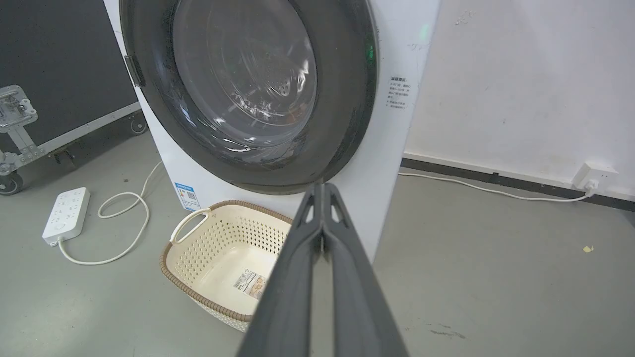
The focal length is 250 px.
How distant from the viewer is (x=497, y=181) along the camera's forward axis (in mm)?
926

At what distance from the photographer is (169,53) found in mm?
467

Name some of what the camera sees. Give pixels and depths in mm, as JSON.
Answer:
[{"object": "door", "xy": [248, 85], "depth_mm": 487}]

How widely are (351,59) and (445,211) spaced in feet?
2.301

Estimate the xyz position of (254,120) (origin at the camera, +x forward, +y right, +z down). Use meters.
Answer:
(0.527, -0.135, -0.122)

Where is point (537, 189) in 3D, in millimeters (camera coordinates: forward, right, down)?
(889, 834, 46)

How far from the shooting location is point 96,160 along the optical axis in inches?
42.51

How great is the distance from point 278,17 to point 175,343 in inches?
26.39

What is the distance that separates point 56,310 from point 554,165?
156.4 cm

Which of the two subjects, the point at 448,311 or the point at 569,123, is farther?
the point at 569,123

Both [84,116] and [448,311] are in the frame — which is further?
[84,116]

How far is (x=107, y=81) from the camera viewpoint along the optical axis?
3.377ft

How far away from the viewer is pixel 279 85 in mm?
461

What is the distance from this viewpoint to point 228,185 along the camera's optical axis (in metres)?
0.635

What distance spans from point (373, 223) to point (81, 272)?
0.788 metres

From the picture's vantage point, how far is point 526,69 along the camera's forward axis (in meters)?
0.719

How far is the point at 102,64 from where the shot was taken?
99.4 centimetres

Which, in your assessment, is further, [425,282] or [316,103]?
[425,282]
